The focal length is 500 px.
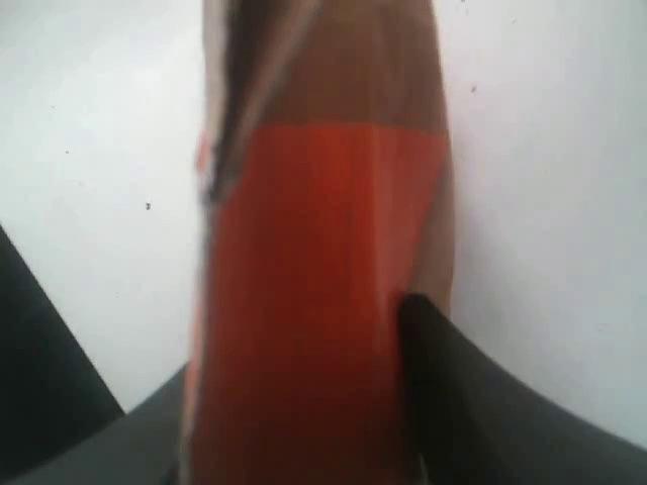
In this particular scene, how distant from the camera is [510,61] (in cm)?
21.0

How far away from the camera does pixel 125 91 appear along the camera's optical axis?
23.9 centimetres

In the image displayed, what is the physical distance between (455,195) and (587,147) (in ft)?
0.184

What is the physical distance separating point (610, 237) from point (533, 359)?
62 mm

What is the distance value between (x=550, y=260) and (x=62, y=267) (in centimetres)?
23.2

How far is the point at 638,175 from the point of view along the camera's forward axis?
20.6 cm

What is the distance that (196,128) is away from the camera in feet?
0.772

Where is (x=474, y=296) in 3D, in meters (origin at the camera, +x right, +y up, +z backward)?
(0.068, -0.034, -0.223)

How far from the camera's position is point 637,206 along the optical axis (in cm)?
20.8

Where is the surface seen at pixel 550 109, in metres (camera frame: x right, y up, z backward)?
(0.095, 0.046, -0.209)

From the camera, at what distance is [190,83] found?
0.233 m

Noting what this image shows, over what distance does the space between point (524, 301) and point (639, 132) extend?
8.3 centimetres

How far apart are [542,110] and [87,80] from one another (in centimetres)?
20.8

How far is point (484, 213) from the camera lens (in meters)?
0.218

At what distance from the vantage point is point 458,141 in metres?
0.217

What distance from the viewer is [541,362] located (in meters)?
0.221

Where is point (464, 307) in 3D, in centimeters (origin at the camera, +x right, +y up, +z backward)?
(6.4, -3.9, -22.4)
